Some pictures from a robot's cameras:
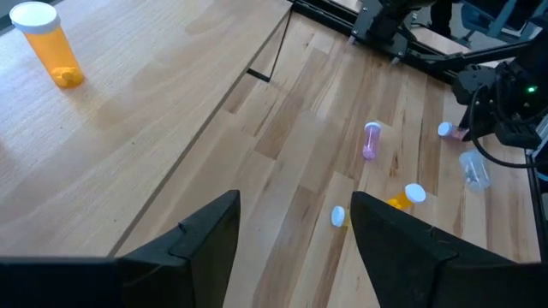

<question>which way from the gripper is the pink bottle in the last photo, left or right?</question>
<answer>Right.</answer>
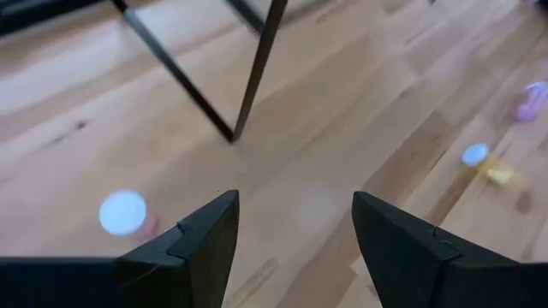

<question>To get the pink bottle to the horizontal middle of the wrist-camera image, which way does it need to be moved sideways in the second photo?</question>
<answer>Left.</answer>
